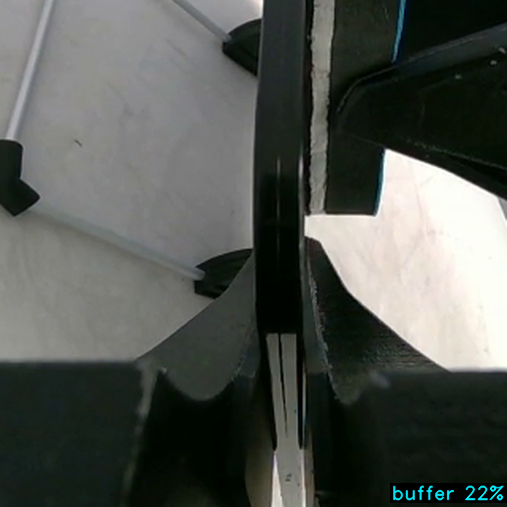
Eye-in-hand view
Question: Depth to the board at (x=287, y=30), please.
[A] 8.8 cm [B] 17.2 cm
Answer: A

